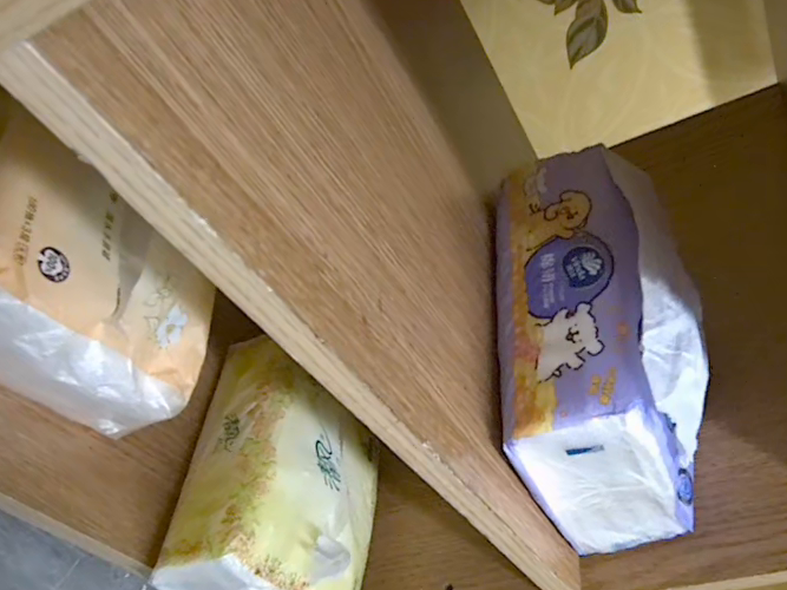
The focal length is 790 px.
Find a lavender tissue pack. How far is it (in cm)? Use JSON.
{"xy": [604, 366], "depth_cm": 28.6}
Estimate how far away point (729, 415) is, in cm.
36.5
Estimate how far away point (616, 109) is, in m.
0.679
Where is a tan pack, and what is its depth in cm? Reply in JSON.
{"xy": [45, 287], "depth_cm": 25.6}
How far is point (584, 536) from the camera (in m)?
0.341
